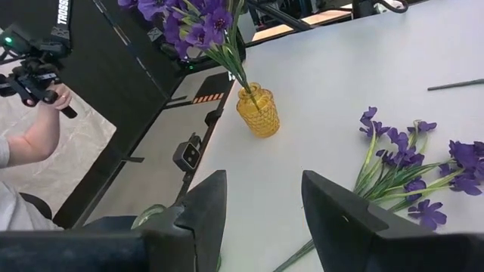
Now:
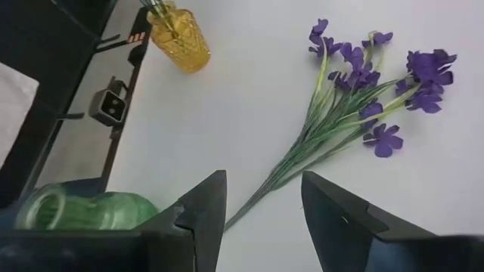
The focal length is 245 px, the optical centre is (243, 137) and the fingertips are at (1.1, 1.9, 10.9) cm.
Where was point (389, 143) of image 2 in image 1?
[433, 217]
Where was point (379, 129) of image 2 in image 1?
[423, 204]
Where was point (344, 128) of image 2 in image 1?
[390, 198]
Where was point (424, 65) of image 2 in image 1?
[465, 153]
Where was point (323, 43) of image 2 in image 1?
[372, 125]
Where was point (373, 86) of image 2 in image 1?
[417, 166]
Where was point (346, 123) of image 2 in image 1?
[392, 194]
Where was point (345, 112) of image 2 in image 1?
[391, 185]
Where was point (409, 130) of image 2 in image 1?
[453, 208]
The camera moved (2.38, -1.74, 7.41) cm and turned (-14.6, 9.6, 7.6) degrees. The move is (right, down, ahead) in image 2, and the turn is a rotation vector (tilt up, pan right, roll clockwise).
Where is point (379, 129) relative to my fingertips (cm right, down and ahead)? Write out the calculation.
In image 1: (423, 204)
Lens distortion: small, but the parallax is too slight for a reliable depth
Depth by eye ≈ 25.7 cm
Right of the camera = (x − centre x) × depth ÷ focal length = (379 − 243) × 25.7 ÷ 245 = 14.3 cm
Down from the camera = (y − centre y) × depth ÷ focal length = (129 − 137) × 25.7 ÷ 245 = -0.8 cm
Offset = (right, down, depth) − fingertips = (14.3, -0.8, 25.7) − (1.1, 1.9, 10.9) = (13.2, -2.7, 14.8) cm
Between the fingers? no
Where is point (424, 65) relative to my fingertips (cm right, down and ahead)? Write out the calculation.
In image 1: (465, 153)
Lens distortion: small
Without the rotation = (465, 153) rotated by (14.6, -9.6, -7.6) degrees = (401, 67)
Shift in x = 401 − 424 = -23 px
Pixels from centre = 401 − 243 = 158 px
Depth = (focal length × move right − pixels from centre × move ahead) ÷ shift = (245 × 2.38 − 158 × 7.41) ÷ (-23) = (583.1 − 1170.78) ÷ (-23) = -587.68 ÷ (-23) = 25.6 cm
Right of the camera ≈ 19.2 cm
Down from the camera ≈ -7.6 cm
Offset = (right, down, depth) − fingertips = (19.2, -7.6, 25.6) − (1.1, 1.9, 10.9) = (18.1, -9.5, 14.7) cm
Between the fingers? no
